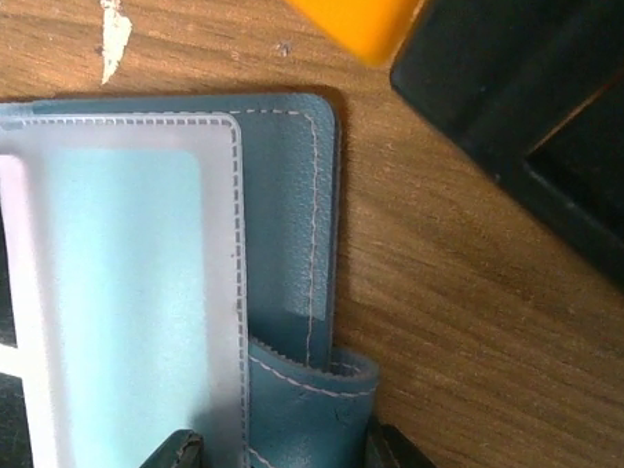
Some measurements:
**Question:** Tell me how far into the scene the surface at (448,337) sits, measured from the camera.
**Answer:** It's roughly 8.9 centimeters from the lens.

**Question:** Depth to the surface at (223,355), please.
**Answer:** Depth: 9.2 centimeters.

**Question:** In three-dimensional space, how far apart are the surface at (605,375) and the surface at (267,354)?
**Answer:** About 5.2 centimeters apart.

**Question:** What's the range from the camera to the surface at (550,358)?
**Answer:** About 8.5 centimeters from the camera.

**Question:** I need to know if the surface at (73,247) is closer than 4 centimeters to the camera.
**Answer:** No.

